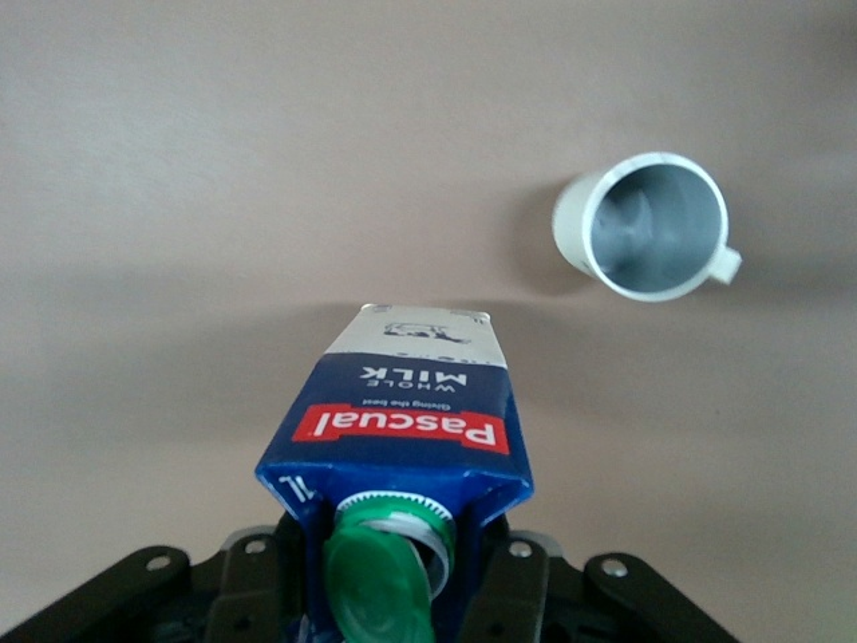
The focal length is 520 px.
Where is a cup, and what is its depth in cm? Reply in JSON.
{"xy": [640, 224], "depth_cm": 38.3}
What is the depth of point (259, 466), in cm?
12.9
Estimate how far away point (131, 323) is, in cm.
40.7
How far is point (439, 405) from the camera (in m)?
0.166
